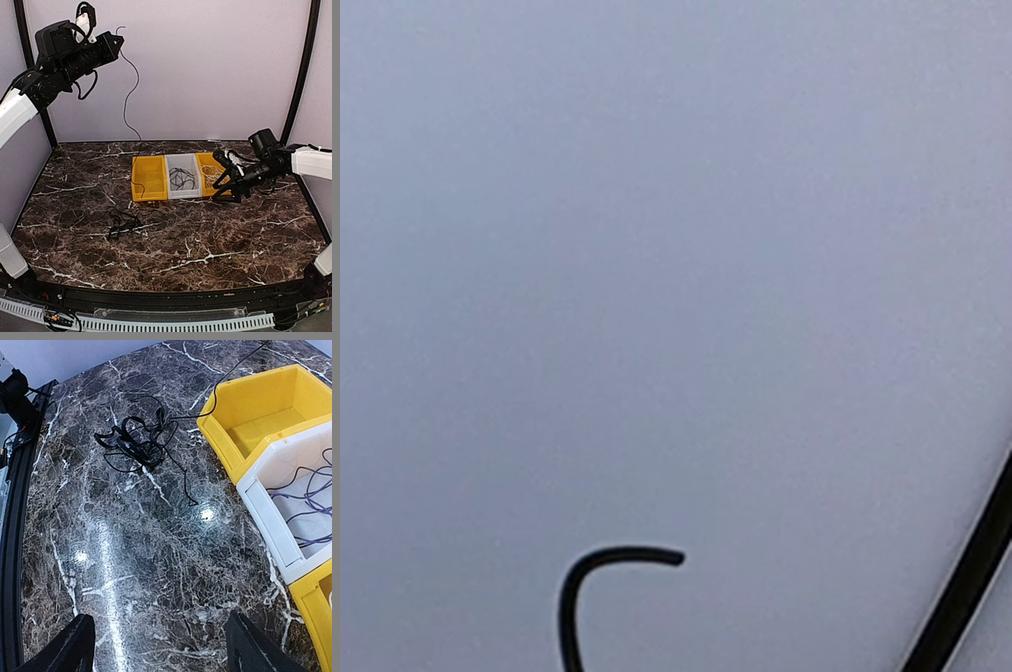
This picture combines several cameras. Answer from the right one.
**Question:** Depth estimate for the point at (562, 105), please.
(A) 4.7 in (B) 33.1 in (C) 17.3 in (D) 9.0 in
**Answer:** C

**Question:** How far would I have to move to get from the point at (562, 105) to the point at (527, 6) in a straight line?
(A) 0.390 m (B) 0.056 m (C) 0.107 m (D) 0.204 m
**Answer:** B

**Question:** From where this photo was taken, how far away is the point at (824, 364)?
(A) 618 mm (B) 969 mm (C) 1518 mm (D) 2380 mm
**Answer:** A

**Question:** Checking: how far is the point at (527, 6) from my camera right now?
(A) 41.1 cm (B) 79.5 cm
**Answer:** A

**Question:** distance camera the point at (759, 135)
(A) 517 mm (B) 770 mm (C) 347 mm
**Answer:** A

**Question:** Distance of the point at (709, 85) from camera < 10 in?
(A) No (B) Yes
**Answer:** A

